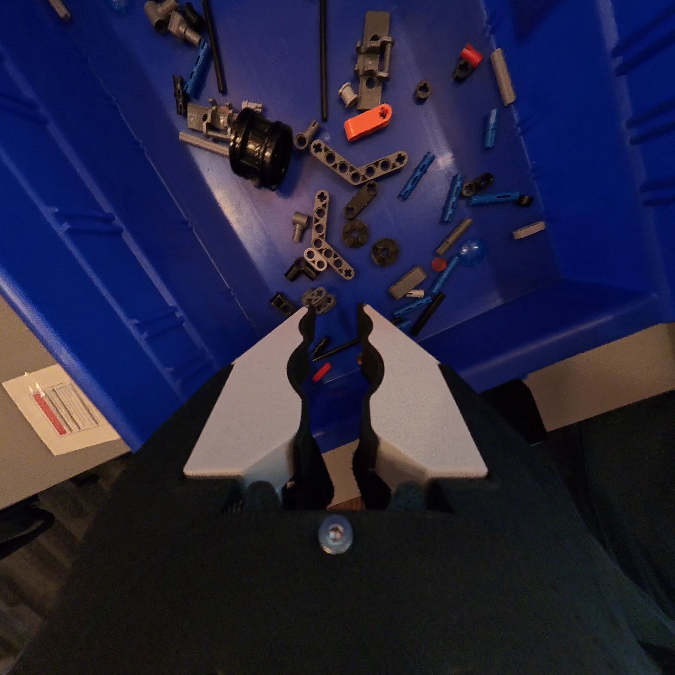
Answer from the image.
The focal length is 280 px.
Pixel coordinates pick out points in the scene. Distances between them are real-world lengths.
distance the spot at (673, 92) to the spot at (166, 254): 20.2 centimeters
camera-to-spot at (166, 254) distance: 14.5 centimeters
the spot at (112, 571) or the spot at (179, 185) farther away: The spot at (179, 185)
extra camera distance the spot at (148, 402) compared to the spot at (277, 437): 3.8 centimeters
more remote of the spot at (230, 623) and the spot at (673, 92): The spot at (673, 92)
measured distance the spot at (179, 185) to the spot at (148, 402): 12.9 centimeters
the spot at (230, 623) ↔ the spot at (277, 437) distance: 3.4 centimeters
